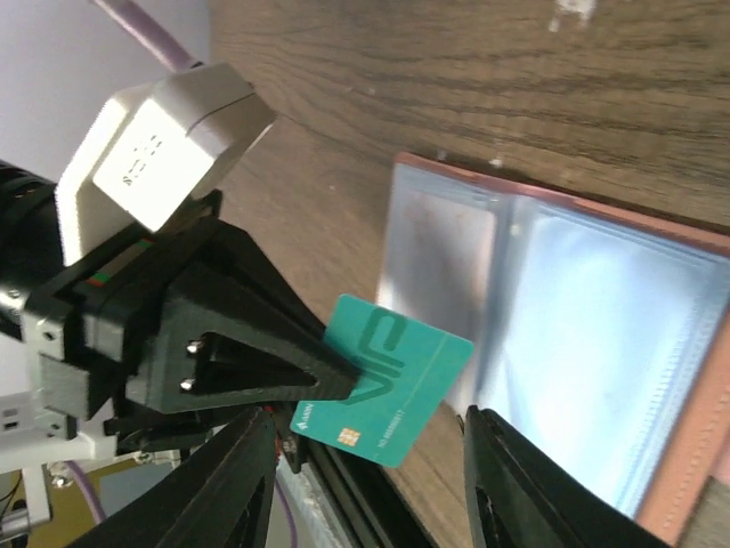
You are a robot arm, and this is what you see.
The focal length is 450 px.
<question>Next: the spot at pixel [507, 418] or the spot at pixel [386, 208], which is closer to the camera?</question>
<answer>The spot at pixel [507, 418] is the nearer one.</answer>
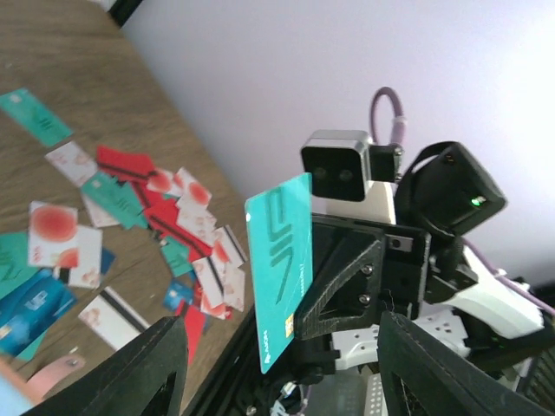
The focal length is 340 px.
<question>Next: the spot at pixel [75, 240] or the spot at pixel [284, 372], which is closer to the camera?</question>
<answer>The spot at pixel [75, 240] is the nearer one.</answer>
